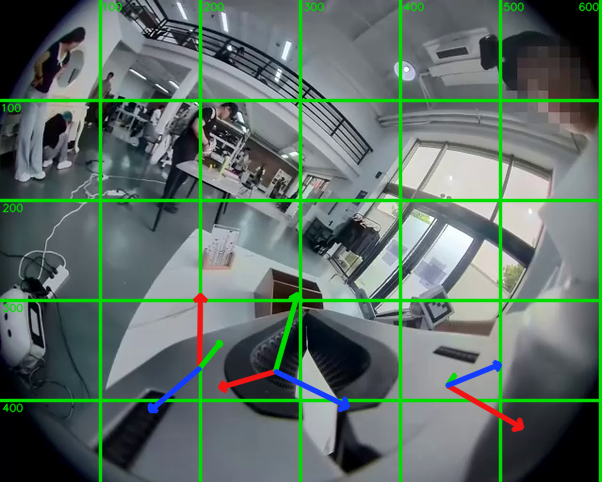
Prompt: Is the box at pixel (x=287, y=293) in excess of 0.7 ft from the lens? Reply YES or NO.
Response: YES.

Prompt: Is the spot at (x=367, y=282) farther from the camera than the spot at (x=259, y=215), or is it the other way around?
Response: The spot at (x=259, y=215).

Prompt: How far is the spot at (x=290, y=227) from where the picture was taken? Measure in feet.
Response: 15 ft.

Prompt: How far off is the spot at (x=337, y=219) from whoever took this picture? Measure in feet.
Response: 13 ft.

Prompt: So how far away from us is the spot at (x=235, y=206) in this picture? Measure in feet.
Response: 11 ft.

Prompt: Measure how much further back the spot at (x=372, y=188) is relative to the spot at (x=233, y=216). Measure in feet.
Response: 2 ft.

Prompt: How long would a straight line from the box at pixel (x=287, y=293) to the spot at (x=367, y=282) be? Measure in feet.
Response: 10 ft.

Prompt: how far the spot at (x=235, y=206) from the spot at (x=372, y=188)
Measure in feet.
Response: 12 ft.

